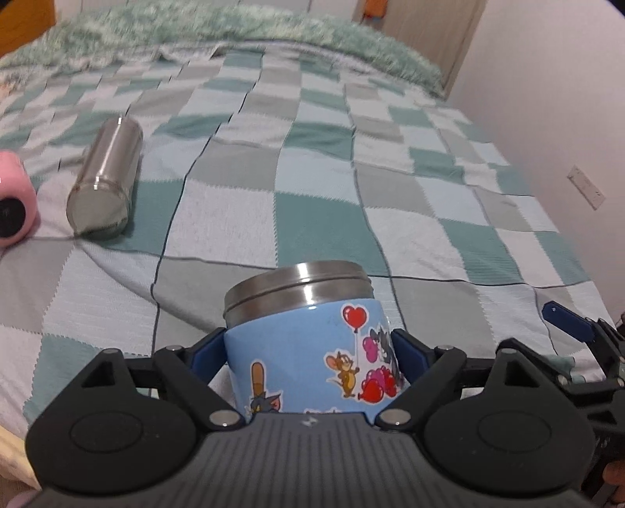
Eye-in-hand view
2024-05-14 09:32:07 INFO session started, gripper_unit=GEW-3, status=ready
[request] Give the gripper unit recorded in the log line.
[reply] GEW-3
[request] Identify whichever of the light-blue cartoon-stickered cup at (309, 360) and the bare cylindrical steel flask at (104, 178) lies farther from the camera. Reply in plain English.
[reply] The bare cylindrical steel flask, by depth.
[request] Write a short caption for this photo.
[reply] Gripper holding a cartoon-decorated cup over a bed
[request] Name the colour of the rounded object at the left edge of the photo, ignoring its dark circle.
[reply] Pink
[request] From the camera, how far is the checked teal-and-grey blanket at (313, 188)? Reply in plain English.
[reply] Somewhere near 0.330 metres.
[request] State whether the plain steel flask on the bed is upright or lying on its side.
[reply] Lying on its side
